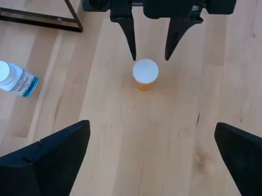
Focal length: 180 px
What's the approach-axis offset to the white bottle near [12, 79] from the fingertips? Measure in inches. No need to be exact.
8 inches
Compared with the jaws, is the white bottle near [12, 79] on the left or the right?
Left
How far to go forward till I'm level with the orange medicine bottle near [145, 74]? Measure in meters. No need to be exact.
0.21 meters
